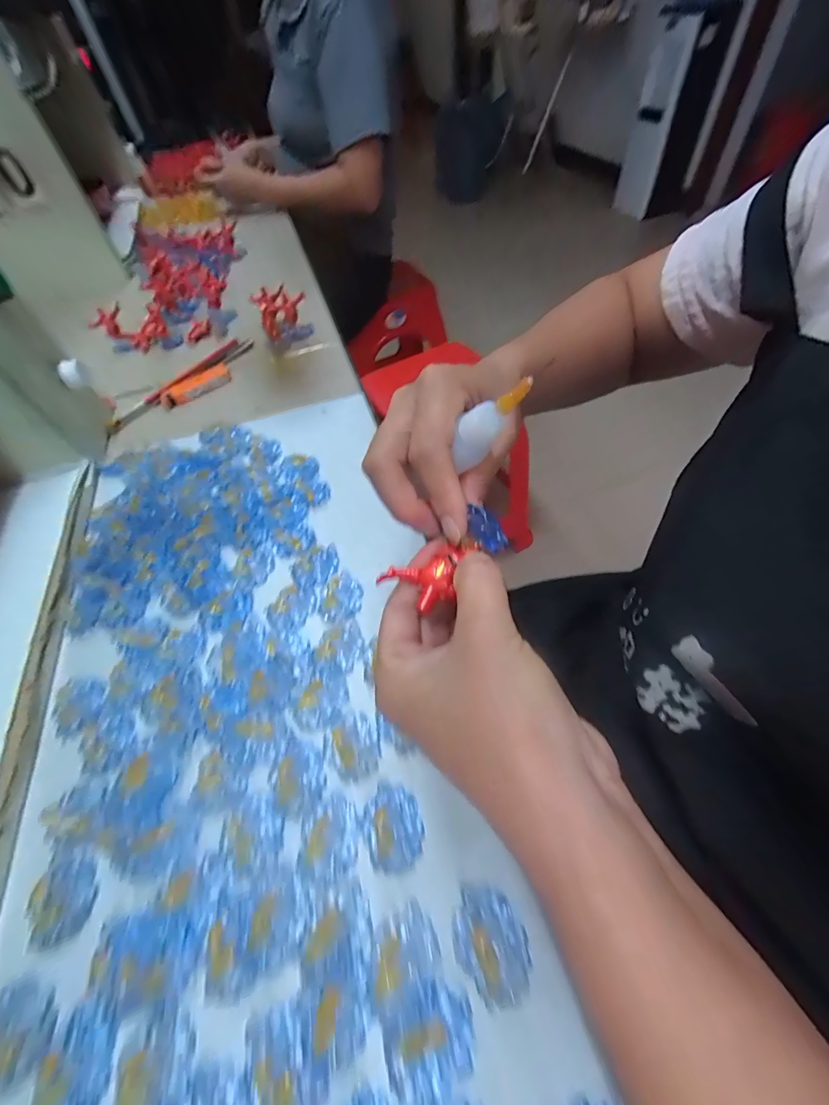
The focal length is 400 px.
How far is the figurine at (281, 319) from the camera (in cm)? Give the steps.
Edge pixels: (263, 287), (290, 347)
Physical size ≈ 8.5 cm
Size in the image = √((290 - 263)² + (347 - 287)²) = 66 px
Depth = focal length × physical size / size in the image = 400 × 8.5 / 66 = 51.5 cm
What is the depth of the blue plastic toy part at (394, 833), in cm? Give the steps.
Edge pixels: (381, 782), (405, 870)
Physical size ≈ 4.8 cm
Size in the image = √((405 - 381)² + (870 - 782)²) = 91 px
Depth = focal length × physical size / size in the image = 400 × 4.8 / 91 = 21.1 cm
